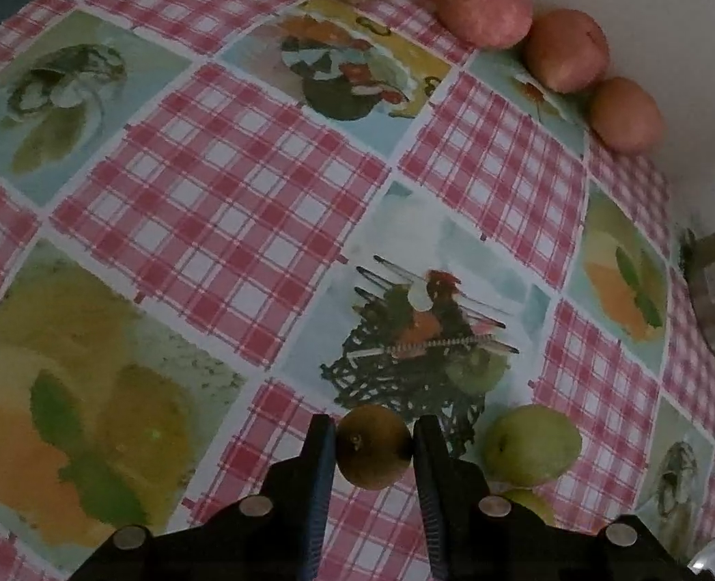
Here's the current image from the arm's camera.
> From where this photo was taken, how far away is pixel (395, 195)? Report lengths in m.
0.215 metres
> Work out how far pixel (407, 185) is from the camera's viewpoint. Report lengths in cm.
21.9 centimetres
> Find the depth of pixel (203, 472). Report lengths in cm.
14.5 centimetres
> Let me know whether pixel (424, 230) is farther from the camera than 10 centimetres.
Yes
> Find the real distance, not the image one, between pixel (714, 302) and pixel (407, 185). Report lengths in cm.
31.3 centimetres
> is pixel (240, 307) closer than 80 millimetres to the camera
No
